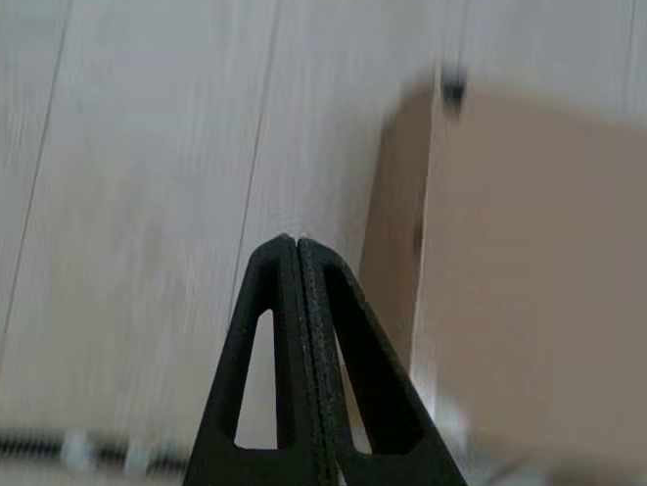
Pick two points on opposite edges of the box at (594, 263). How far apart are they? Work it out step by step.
Actual size: about 31.6 cm
Opposite edges: (551, 462), (625, 120)
Apparent size = sqrt((625 - 551)^2 + (462 - 120)^2) = 350 px
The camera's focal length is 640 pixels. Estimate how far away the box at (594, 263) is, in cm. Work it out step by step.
Depth = focal length * actual size / apparent size = 640 * 31.6 / 350 = 57.8 cm
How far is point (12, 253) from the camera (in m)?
0.615
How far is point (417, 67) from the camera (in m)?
0.688
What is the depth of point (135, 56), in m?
0.645
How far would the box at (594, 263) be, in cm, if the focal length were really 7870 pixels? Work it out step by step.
Depth = focal length * actual size / apparent size = 7870 * 31.6 / 350 = 710.5 cm
